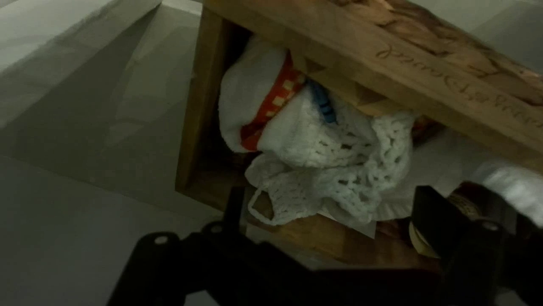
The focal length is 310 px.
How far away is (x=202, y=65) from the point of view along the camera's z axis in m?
0.171

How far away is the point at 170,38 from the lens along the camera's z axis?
1.011ft

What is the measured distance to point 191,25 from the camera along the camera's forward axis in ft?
0.961

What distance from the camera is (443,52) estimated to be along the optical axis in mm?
185

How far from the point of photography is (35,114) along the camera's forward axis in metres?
0.470

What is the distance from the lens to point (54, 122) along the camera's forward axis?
0.472 meters

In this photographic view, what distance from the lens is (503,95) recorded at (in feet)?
0.599

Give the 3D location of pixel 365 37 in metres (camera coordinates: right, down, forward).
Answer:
(0.048, -0.061, 0.163)

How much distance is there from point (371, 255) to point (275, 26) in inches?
9.84

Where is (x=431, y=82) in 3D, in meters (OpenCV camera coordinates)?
(0.081, -0.037, 0.161)

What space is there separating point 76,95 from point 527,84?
47.7 cm

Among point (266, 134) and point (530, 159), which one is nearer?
point (530, 159)

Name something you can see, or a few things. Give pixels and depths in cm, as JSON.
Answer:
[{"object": "wooden box", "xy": [365, 59], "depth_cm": 15.0}]

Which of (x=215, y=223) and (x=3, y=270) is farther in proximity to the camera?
(x=3, y=270)

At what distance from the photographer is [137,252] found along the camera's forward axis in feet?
0.330

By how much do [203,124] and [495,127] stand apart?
180 mm

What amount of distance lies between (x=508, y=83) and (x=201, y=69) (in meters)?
0.187
